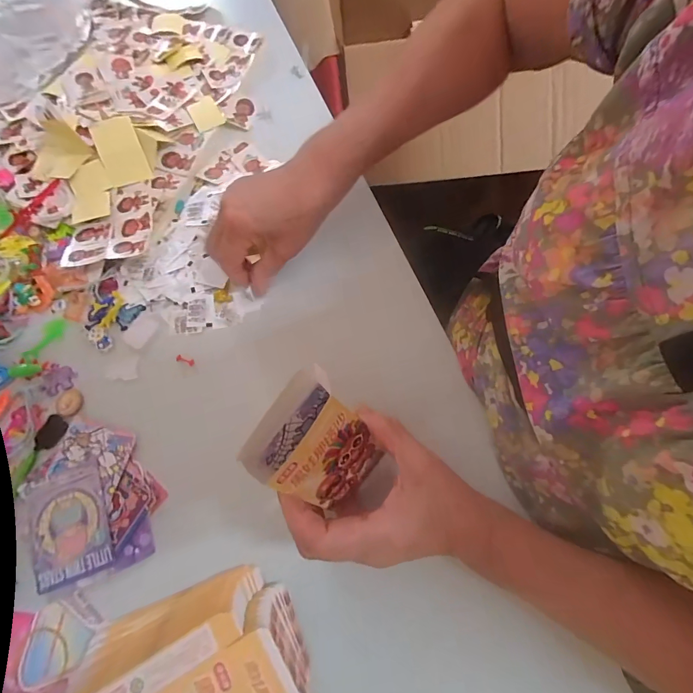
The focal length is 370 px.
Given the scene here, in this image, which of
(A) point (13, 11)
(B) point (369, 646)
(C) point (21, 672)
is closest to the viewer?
(C) point (21, 672)

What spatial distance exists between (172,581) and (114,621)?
49 millimetres

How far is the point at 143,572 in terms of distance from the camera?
0.934 feet

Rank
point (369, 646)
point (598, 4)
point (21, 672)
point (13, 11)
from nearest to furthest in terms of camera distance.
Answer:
1. point (598, 4)
2. point (21, 672)
3. point (13, 11)
4. point (369, 646)

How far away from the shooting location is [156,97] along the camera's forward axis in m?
0.404

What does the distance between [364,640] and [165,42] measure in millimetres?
795

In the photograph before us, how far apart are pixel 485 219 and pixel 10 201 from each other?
1.670 feet

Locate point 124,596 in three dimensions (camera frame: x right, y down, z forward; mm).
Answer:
(-171, 193, 282)

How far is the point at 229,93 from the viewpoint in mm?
405

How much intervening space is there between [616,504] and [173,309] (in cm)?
36.7

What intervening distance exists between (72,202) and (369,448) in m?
0.380

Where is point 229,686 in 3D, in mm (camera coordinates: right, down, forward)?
(-71, 207, 222)

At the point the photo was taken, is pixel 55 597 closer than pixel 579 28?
No

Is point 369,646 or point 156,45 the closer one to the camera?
point 156,45

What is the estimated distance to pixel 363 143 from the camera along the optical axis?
0.289 m

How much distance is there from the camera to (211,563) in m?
0.283

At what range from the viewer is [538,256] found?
0.227m

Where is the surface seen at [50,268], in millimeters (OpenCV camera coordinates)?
(-289, -76, 357)

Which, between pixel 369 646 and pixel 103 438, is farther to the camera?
pixel 369 646

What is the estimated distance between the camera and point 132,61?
415mm

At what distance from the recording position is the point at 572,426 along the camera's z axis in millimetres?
225

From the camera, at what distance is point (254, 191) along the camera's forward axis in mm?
285

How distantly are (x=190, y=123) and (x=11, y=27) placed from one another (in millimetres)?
181
